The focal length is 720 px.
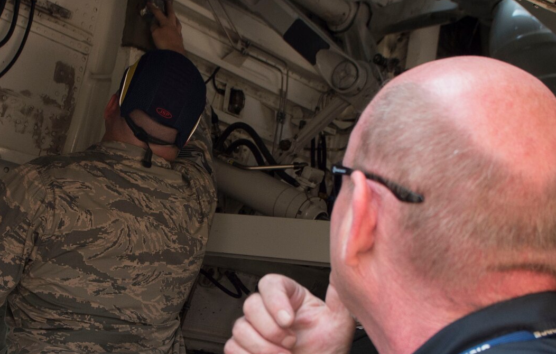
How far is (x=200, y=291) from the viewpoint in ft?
11.0

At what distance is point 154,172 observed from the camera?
8.05ft

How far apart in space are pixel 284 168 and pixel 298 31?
601 mm

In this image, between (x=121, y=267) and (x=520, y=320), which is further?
(x=121, y=267)

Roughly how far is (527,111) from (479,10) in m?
2.95

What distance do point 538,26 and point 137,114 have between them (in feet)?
6.40

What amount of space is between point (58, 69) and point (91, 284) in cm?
107

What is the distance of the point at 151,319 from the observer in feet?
7.78

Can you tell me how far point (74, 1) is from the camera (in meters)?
3.00

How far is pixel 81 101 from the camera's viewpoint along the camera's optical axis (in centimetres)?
296

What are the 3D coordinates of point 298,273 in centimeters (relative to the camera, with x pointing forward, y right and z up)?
(359, 11, -49)

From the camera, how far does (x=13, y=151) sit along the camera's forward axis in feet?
9.10

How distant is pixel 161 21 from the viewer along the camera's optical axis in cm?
287

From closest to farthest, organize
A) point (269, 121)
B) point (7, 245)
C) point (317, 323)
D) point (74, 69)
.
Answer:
point (317, 323), point (7, 245), point (74, 69), point (269, 121)

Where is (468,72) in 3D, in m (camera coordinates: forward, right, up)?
(0.89, 0.23, 0.13)

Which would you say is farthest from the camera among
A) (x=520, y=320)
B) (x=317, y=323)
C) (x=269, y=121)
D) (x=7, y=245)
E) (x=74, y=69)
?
(x=269, y=121)

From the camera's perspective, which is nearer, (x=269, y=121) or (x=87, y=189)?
(x=87, y=189)

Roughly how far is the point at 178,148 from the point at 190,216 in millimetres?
248

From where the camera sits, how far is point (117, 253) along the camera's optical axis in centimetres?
230

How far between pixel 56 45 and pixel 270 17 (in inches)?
35.5

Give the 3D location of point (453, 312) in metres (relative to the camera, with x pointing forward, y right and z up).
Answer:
(0.85, 0.21, -0.16)

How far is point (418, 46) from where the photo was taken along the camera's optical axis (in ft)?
13.1

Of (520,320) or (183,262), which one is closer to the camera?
(520,320)
